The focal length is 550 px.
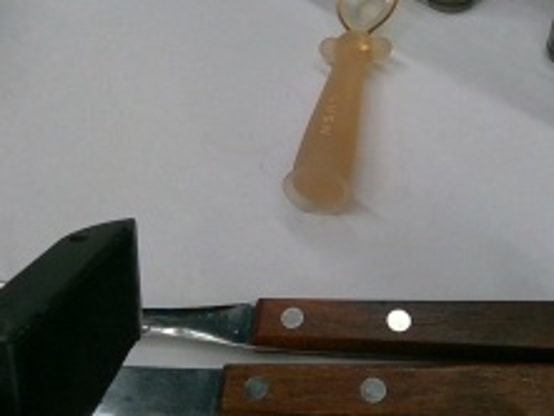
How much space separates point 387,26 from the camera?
0.738ft

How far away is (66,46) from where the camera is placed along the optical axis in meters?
0.25

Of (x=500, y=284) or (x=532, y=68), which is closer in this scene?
(x=500, y=284)

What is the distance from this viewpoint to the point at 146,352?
0.15m

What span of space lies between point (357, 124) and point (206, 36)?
0.09m

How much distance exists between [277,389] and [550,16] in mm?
186

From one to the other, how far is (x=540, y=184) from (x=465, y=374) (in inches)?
2.88

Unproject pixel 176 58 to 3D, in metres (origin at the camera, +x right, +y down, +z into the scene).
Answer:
(-0.041, -0.062, 0.229)

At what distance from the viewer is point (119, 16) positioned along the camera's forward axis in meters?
0.26

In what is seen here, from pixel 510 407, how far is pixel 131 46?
0.20 meters

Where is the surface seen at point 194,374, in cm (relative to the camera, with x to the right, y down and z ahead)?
(-2.0, 4.1, 13.6)

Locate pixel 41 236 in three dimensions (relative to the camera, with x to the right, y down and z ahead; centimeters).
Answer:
(-7.5, 0.9, 17.9)

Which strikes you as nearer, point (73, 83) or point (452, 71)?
point (452, 71)

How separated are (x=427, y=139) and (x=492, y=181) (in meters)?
0.03

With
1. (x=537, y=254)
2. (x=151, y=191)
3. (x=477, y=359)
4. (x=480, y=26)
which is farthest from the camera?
(x=480, y=26)

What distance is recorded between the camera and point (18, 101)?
226 mm

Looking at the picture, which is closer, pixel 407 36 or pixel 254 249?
pixel 254 249

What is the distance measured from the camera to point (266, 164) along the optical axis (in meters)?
0.18

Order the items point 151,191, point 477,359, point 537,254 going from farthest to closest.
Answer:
1. point 151,191
2. point 537,254
3. point 477,359

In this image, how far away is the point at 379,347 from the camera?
5.22 inches

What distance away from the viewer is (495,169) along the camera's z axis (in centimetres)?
17.0

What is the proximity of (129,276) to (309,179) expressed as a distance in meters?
0.09

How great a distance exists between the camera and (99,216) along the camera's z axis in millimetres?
181
